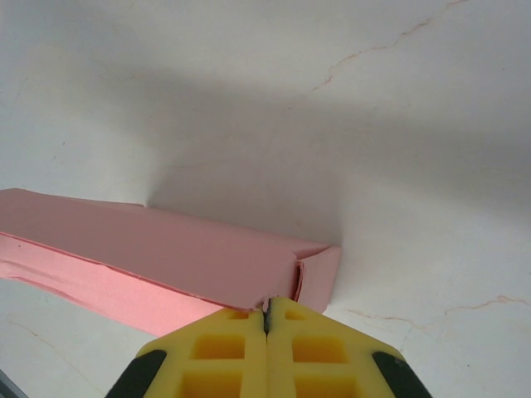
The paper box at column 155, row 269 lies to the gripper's left.
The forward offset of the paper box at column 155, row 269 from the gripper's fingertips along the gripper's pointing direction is 1 cm.
